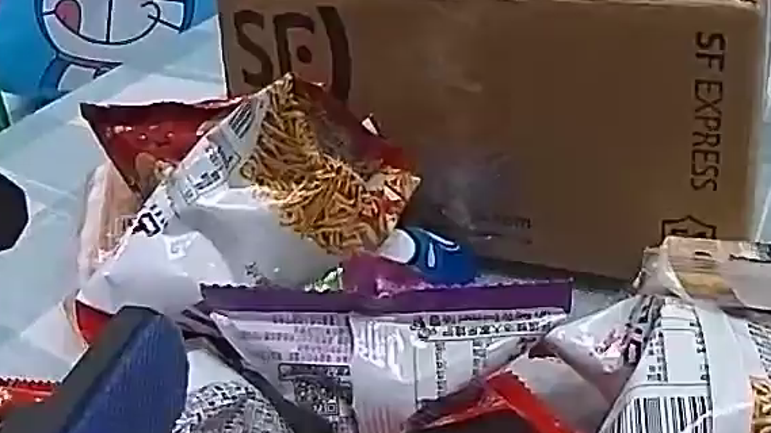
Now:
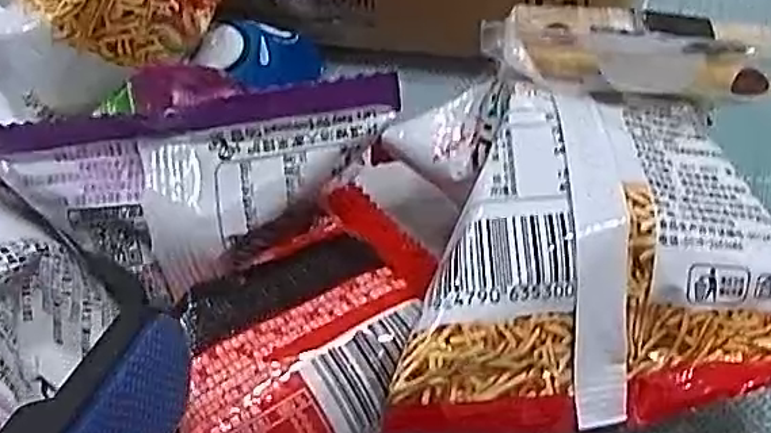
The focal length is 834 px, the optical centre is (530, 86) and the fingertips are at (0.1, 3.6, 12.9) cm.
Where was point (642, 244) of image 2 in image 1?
[762, 422]
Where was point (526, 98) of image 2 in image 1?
[674, 309]
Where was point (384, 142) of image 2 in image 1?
[547, 340]
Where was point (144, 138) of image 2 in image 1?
[356, 314]
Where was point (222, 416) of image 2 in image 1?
out of view
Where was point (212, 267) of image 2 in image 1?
[401, 424]
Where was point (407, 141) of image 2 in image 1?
[565, 340]
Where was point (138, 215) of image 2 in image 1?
[345, 375]
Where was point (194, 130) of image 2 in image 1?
[399, 312]
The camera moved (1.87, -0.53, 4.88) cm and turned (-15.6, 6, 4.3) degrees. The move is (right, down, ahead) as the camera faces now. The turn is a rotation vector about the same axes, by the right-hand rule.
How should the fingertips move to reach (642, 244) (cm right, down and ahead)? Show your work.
Same point in image 1: (762, 422)
Lens distortion: too large to triangulate
Depth by eye ≈ 15.7 cm
Right of the camera = (x - centre x) · depth / focal length = (642 - 530) · 15.7 / 834 = 2.1 cm
Down from the camera = (y - centre y) · depth / focal length = (244 - 86) · 15.7 / 834 = 3.0 cm
Offset = (right, down, depth) - fingertips = (2.1, 3.0, 15.7) - (0.1, 3.6, 12.9) = (2.0, -0.6, 2.8) cm
If I closed now, would that point be between the fingertips? no
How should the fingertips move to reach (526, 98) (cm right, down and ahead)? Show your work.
Same point in image 1: (674, 309)
Lens distortion: too large to triangulate
Depth by eye ≈ 18.3 cm
Right of the camera = (x - centre x) · depth / focal length = (526 - 530) · 18.3 / 834 = -0.1 cm
Down from the camera = (y - centre y) · depth / focal length = (98 - 86) · 18.3 / 834 = 0.3 cm
Offset = (right, down, depth) - fingertips = (-0.1, 0.3, 18.3) - (0.1, 3.6, 12.9) = (-0.2, -3.3, 5.4) cm
If I closed now, would that point be between the fingertips? no
